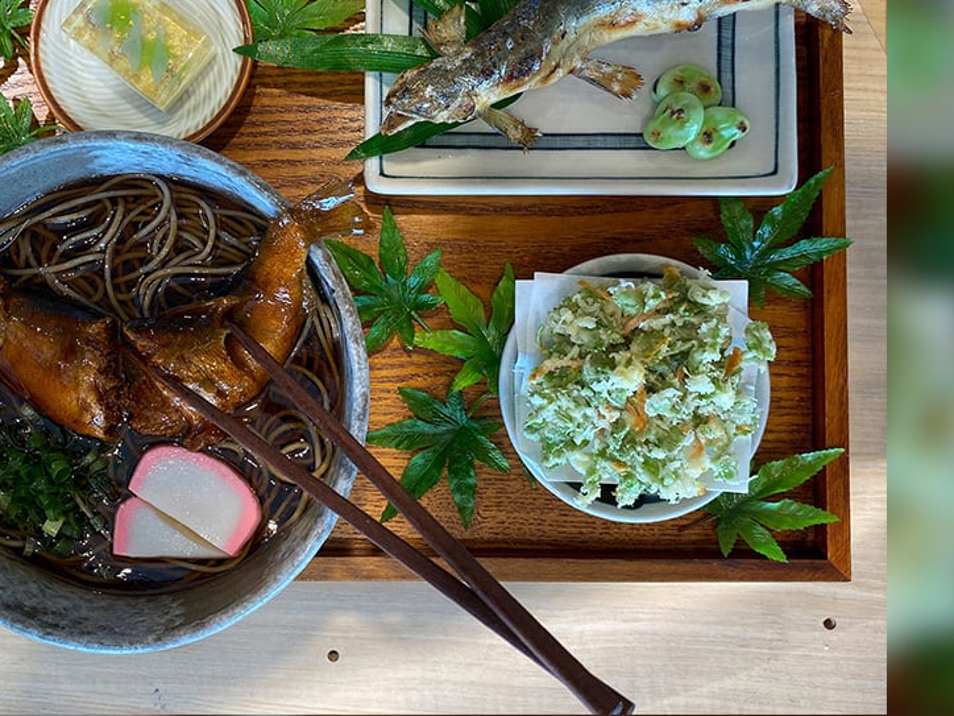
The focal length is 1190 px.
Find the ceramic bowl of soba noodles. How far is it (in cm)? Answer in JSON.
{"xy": [92, 397], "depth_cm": 45.2}
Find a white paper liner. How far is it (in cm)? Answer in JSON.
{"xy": [529, 359], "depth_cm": 49.8}
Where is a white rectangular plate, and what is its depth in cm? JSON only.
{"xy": [590, 112], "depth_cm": 51.9}
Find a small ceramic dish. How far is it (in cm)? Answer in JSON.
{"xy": [561, 476], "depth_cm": 49.8}
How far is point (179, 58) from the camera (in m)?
0.510
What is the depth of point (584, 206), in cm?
52.4
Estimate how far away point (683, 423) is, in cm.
47.7
